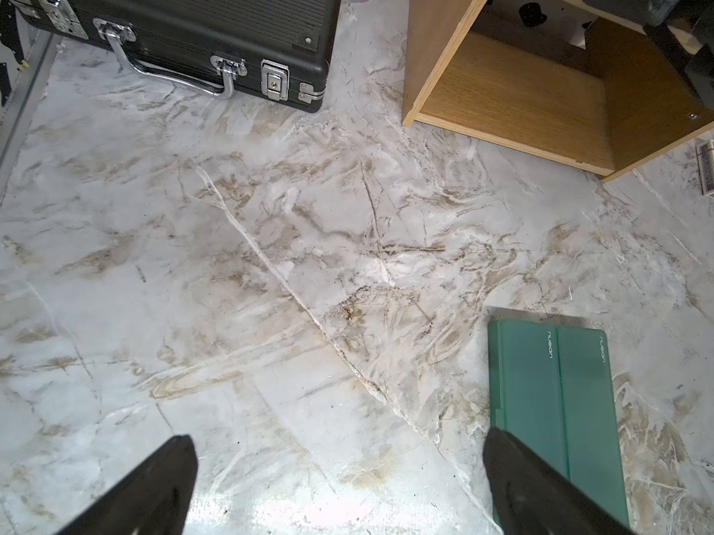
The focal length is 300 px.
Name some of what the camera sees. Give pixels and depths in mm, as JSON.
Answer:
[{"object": "marble floor", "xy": [241, 277], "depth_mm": 290}]

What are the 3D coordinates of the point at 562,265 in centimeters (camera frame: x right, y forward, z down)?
(26.2, 40.2, -0.2)

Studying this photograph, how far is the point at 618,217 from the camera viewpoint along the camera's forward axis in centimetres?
45.0

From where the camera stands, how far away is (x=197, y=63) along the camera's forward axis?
30.2 cm

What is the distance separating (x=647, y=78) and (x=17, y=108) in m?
0.702

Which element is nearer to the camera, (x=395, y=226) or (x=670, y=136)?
(x=395, y=226)

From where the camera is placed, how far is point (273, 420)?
268mm

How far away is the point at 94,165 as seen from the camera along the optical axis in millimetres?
277

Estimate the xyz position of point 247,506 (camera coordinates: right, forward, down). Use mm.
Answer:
(-94, 247, 193)

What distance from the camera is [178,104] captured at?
0.313 m

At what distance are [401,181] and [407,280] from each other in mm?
114

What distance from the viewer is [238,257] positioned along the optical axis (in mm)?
294

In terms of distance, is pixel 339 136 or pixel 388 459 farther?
pixel 339 136

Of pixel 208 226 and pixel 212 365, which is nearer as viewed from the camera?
pixel 212 365

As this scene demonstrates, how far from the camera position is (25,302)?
23.7 centimetres

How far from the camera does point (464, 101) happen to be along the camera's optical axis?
393mm

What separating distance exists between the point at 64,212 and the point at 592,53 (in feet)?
2.306

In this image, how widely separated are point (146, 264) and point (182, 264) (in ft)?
0.100
